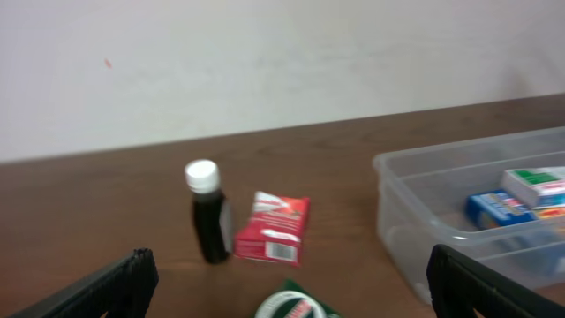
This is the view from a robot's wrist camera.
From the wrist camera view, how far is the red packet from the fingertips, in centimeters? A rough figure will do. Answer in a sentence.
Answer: The straight-line distance between the gripper tips and the red packet is 21 cm.
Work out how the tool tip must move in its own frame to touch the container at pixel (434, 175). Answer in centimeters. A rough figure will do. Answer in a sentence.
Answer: In the end effector's frame, the offset from the fingertips to the container at pixel (434, 175) is 18 cm to the right, 9 cm down and 22 cm forward.
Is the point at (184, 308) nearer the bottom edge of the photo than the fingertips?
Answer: Yes.
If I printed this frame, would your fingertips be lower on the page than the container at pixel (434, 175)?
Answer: Yes.
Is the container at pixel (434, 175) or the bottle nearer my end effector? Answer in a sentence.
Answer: From the fingertips, the nearer of the container at pixel (434, 175) and the bottle is the bottle.
